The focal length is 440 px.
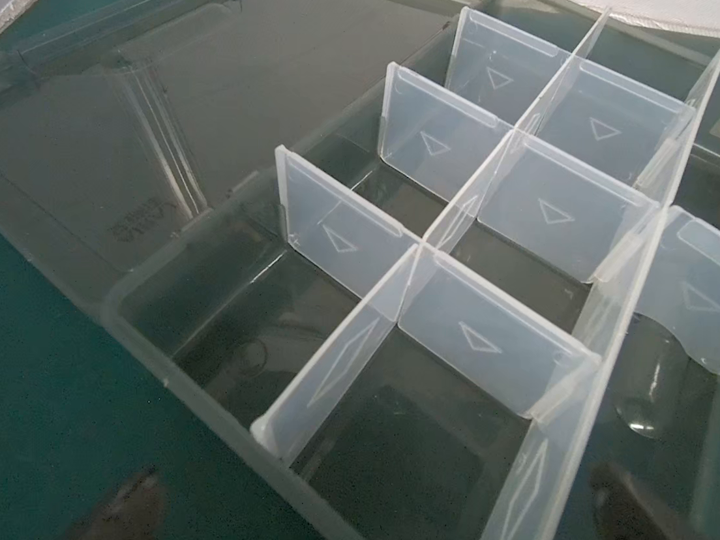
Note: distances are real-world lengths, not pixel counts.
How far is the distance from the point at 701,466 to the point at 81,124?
323 mm

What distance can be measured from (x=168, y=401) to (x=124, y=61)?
0.21 m

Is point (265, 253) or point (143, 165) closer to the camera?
point (265, 253)

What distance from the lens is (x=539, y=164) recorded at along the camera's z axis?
0.18m

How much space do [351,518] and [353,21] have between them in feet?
1.00

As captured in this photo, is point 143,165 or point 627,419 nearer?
point 627,419

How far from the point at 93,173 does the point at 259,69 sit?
116mm

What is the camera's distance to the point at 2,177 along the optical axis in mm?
219

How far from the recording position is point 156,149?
0.771 ft

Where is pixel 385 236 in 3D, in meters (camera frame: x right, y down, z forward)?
(0.009, -0.011, 0.150)

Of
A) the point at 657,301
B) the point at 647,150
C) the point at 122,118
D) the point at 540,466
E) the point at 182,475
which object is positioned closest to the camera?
the point at 540,466

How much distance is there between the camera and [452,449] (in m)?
0.16

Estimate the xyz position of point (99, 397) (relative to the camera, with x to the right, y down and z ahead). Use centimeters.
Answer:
(-9.5, 4.3, 16.6)

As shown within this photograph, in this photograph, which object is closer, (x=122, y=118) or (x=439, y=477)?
(x=439, y=477)

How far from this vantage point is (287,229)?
192 millimetres

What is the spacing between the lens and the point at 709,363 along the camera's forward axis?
0.569ft

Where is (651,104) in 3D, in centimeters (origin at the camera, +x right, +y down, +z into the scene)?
(14.0, -7.4, 20.0)

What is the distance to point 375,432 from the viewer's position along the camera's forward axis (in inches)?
6.49

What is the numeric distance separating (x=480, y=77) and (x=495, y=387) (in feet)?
0.55

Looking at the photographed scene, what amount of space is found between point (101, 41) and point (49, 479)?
24.5 centimetres

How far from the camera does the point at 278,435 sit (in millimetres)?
134

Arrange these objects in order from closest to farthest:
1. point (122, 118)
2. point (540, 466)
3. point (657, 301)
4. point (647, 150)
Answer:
point (540, 466), point (657, 301), point (647, 150), point (122, 118)

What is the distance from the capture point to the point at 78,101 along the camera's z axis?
0.826 ft
